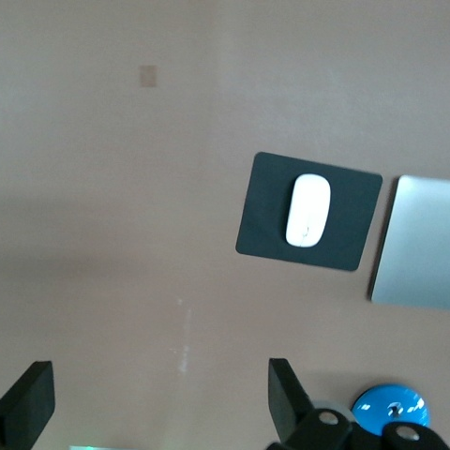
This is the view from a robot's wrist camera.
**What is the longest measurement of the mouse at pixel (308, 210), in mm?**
113 millimetres

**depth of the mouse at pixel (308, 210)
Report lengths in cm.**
55.2 centimetres

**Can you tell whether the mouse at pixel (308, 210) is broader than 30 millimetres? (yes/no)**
Yes

